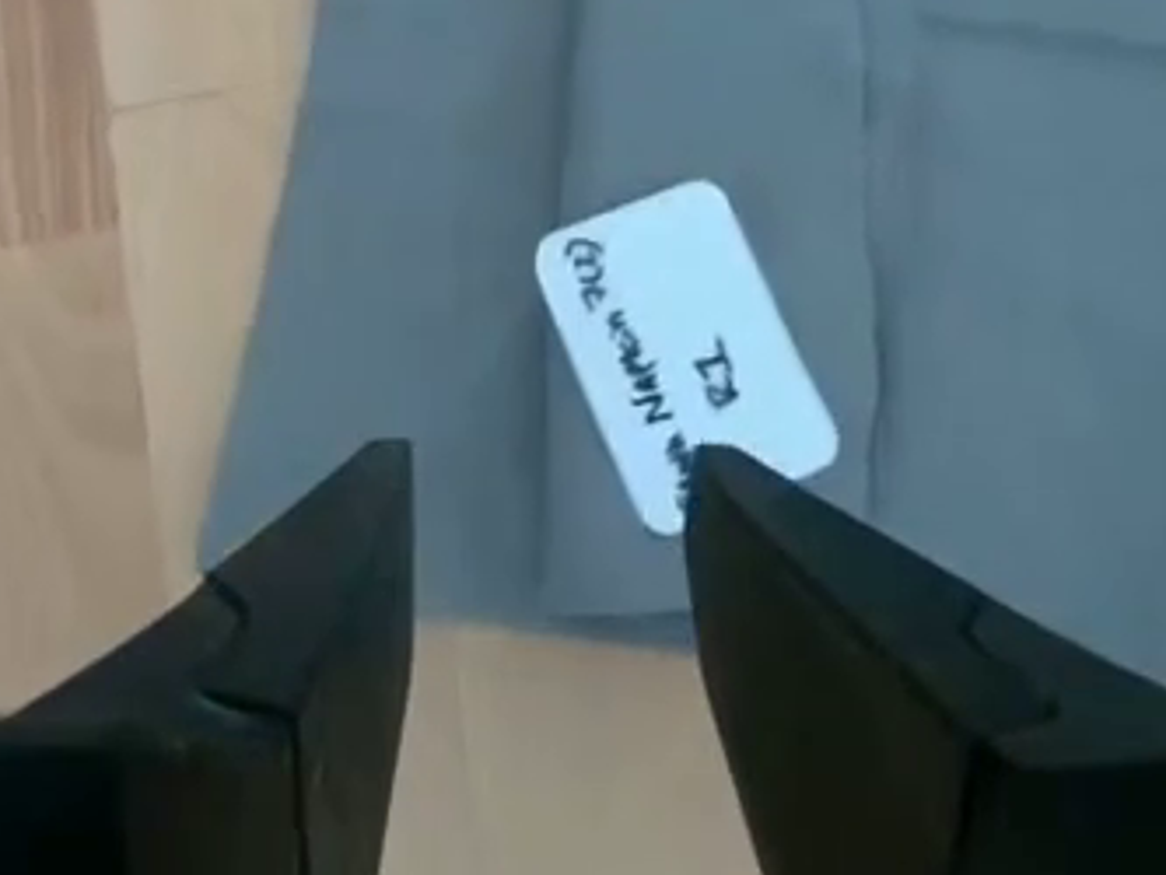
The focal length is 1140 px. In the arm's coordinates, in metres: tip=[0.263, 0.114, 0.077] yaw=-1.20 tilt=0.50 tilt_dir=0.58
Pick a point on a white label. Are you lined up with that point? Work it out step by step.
White label: at (688, 355)
Going straight down, the gripper lands at: (574, 464)
Error right in the image ≈ 0.020 m
Error up in the image ≈ 0.018 m
Image right, in the arm's axes = (cos(yaw), sin(yaw)) = (cos(-1.20), sin(-1.20)) = (0.362, -0.932)
Image up, in the arm's axes = (-sin(yaw), cos(yaw)) = (0.932, 0.362)
Move = error right × image right + error up × image up = 0.020 × (0.362, -0.932) + 0.018 × (0.932, 0.362) = (0.024, -0.012) m
Target = tip + move = (0.263, 0.114) + (0.024, -0.012) = (0.287, 0.102) m
Distance to move = √(0.024² + (-0.012)²) = 0.027 m
Lined up (within 0.02 m)? 0.027 ≥ 0.02, so no
